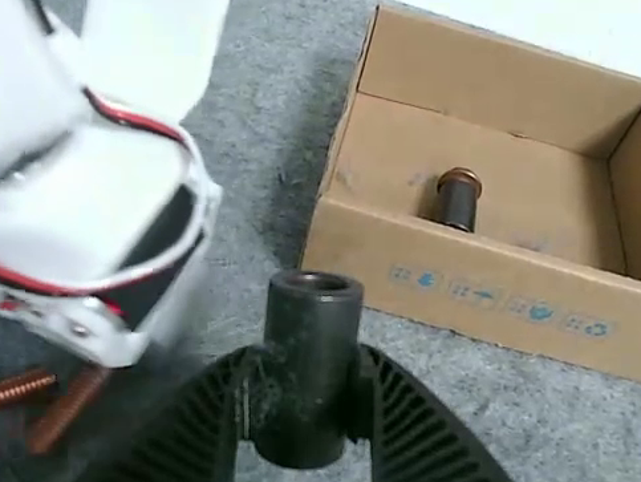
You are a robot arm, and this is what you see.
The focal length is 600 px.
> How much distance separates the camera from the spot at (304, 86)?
33.0 cm
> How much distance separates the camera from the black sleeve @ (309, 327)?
11.1 cm
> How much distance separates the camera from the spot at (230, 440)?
9.9 cm
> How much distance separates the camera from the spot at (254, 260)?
24.1 cm
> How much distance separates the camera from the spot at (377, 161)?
29.8 cm
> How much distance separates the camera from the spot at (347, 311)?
11.3 cm
